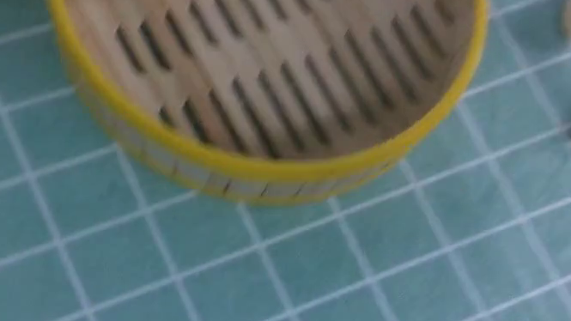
The nearer to the camera, of the point at (541,147) and the point at (99,64), is the point at (99,64).
Of the point at (282,301) and the point at (527,27), the camera is closer to the point at (282,301).
Looking through the camera, the point at (254,123) is about 40.1 cm away.
Seen from the camera, the point at (320,3) lies at a depth of 42.6 cm.
The point at (312,250) appears at a camera distance of 41.3 cm.
The Euclidean distance from the point at (99,64) to the point at (312,250) measures 14.7 cm.
The Euclidean distance from the point at (282,301) to the point at (254,123) measures 9.4 cm.
